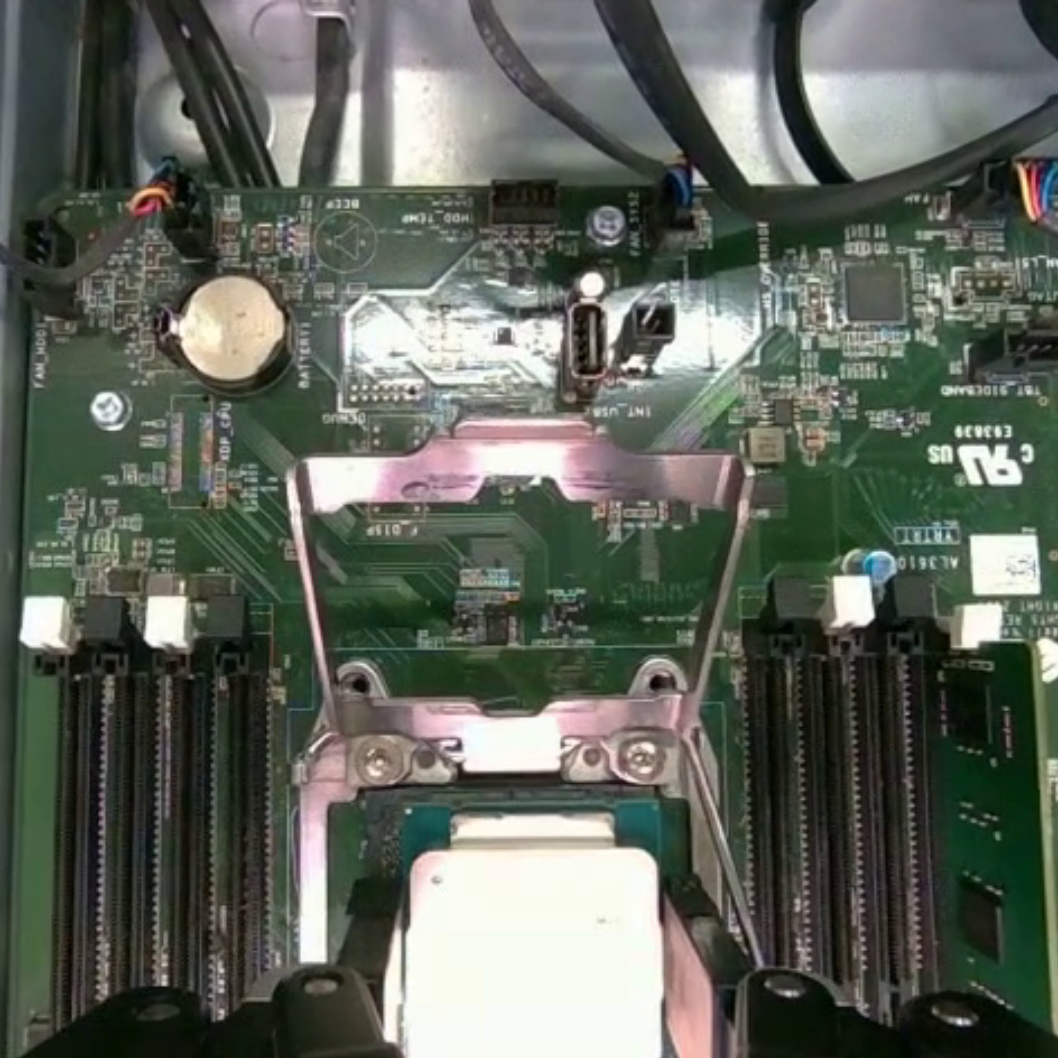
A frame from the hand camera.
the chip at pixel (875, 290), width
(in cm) 1.2
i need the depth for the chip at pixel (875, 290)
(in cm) 17.1
